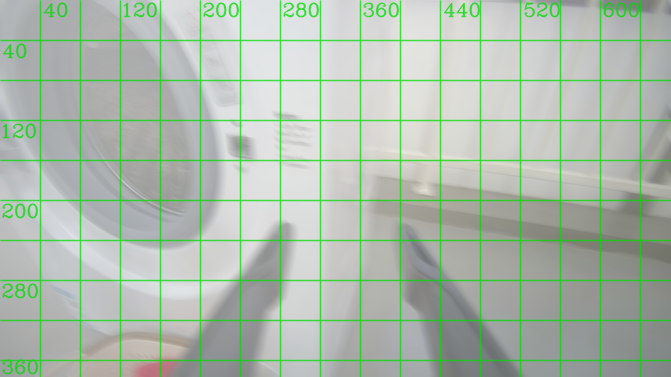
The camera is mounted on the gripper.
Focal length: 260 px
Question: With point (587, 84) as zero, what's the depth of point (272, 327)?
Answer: Roughly -52.6 cm.

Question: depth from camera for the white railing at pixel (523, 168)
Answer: Roughly 99.3 cm.

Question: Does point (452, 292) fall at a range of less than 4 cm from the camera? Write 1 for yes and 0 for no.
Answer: 0

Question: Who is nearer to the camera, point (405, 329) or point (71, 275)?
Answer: Point (71, 275).

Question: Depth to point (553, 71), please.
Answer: Roughly 88.7 cm.

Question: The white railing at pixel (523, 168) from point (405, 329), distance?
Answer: Roughly 82.4 cm.

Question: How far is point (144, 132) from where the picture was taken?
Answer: Roughly 60.3 cm.

